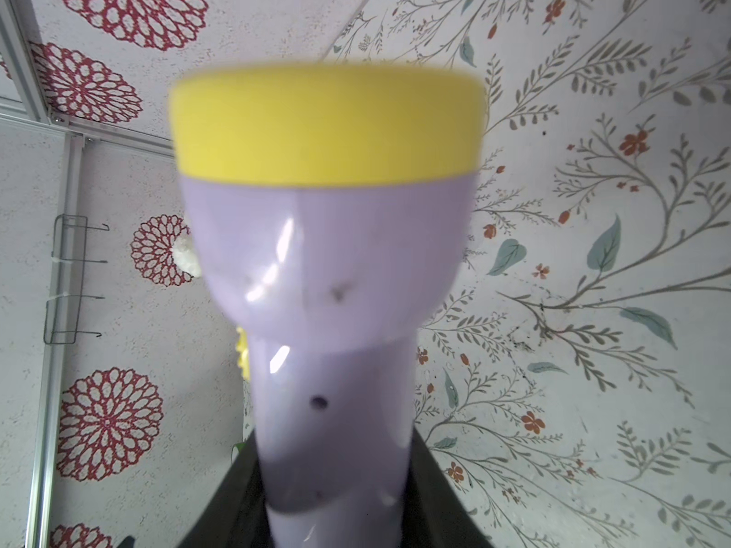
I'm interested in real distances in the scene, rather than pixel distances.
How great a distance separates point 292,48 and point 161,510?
3.064 ft

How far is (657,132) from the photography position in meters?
0.194

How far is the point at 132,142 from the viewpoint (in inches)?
26.28

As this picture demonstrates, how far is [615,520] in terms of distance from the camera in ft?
0.669

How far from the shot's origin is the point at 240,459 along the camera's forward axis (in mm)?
75

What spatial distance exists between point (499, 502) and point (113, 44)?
0.757m

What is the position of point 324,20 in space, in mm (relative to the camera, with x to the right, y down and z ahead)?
(-66, -370, 467)

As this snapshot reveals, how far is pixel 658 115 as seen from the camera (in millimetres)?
194

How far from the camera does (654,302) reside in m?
0.193

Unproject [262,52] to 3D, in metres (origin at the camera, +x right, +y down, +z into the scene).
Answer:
(-0.180, -0.359, 0.509)

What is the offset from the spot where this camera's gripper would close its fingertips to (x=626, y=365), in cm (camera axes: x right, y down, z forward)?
(16.4, 0.2, 10.6)

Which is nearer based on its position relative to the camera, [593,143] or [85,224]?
[593,143]

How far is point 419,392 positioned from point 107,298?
69.9 cm

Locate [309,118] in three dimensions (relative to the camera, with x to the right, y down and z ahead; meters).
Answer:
(-0.008, -0.020, 0.041)

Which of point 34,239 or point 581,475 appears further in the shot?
point 34,239

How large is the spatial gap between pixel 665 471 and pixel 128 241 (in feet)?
2.877

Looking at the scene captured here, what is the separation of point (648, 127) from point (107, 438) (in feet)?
3.003

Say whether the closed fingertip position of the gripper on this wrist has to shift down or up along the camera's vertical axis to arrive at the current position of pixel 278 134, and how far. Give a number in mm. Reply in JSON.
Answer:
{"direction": "up", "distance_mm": 67}

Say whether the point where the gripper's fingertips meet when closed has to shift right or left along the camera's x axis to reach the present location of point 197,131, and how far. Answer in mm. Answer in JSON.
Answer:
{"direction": "left", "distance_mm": 17}

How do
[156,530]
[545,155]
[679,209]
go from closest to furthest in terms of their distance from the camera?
[679,209] < [545,155] < [156,530]

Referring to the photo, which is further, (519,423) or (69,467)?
(69,467)

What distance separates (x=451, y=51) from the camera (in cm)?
30.3

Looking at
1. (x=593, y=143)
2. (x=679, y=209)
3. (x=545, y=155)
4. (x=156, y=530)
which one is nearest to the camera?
(x=679, y=209)

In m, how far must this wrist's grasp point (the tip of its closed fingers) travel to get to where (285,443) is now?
0.038

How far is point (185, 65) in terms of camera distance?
0.511 m

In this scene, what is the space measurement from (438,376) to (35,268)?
0.782 m

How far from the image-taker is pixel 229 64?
0.523 metres
